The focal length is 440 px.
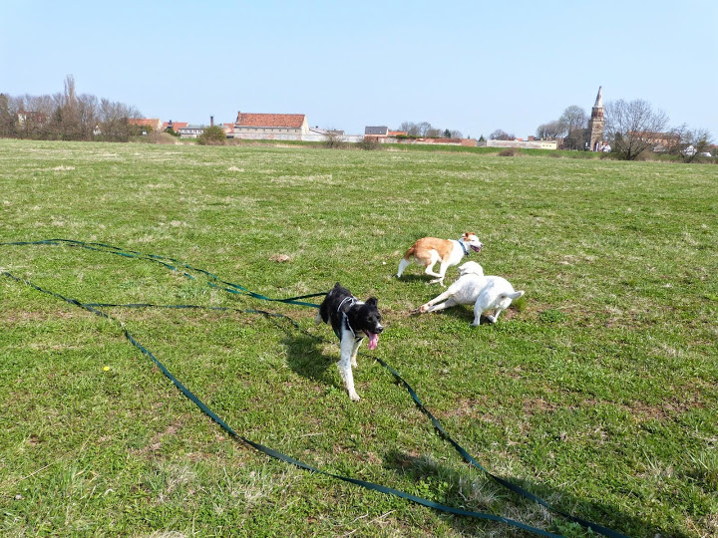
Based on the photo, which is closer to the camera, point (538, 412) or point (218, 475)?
point (218, 475)

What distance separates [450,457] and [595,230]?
10006mm

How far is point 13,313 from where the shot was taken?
5.36 m

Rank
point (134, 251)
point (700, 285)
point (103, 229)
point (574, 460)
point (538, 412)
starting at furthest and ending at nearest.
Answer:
point (103, 229)
point (134, 251)
point (700, 285)
point (538, 412)
point (574, 460)

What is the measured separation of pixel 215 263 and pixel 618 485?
6.69m

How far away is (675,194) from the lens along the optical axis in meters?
17.6

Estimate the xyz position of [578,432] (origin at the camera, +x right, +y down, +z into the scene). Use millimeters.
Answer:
(1787, 1333, 3539)

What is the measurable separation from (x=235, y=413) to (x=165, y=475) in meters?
0.81

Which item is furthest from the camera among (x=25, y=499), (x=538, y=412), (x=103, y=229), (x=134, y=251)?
(x=103, y=229)

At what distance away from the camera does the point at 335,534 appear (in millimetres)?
2631

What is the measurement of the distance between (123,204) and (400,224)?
835 centimetres

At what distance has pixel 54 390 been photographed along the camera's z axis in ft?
12.6

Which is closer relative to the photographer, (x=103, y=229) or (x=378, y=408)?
(x=378, y=408)

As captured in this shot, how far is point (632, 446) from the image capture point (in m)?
3.37

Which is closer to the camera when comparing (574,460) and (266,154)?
(574,460)

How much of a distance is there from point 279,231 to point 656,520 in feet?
29.0

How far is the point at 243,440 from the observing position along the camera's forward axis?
3.34 meters

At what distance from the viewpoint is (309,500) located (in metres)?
2.85

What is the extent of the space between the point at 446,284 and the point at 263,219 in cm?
625

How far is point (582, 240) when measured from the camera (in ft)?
33.2

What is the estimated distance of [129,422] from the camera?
3.48 metres

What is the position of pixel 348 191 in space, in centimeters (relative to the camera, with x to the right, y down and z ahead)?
(-42, -307, 1730)

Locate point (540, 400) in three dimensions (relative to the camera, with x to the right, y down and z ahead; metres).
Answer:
(1.68, 1.21, 4.01)
